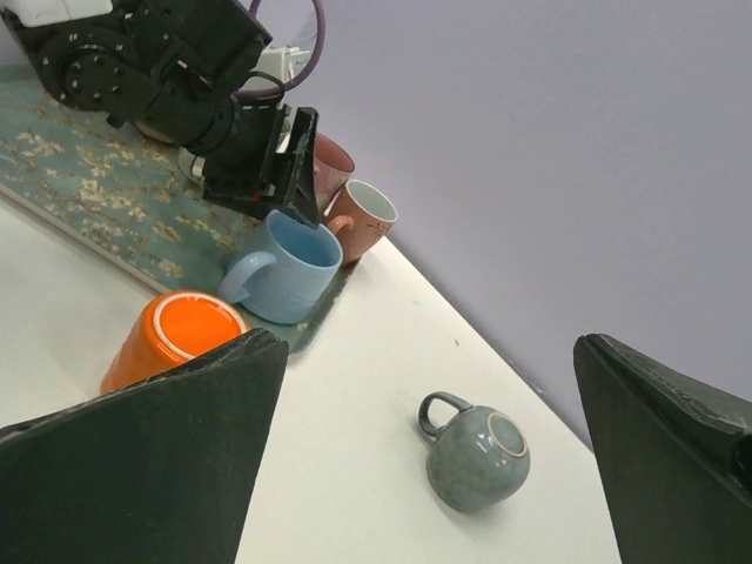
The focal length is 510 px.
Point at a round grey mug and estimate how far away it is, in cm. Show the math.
Position in the image: (477, 457)
Edge pixels: (468, 403), (486, 506)
Apparent size = √((486 − 468)² + (506 − 403)²) = 105 px
Physical size ≈ 10.0 cm
Distance = focal length × physical size ÷ apparent size = 510 × 10.0 ÷ 105 = 48.6 cm
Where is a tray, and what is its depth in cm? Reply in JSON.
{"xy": [91, 176], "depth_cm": 52.7}
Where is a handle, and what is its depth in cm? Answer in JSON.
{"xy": [457, 402], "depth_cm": 53.3}
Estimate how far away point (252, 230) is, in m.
0.629
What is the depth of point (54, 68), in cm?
30.0
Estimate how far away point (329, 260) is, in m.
0.560
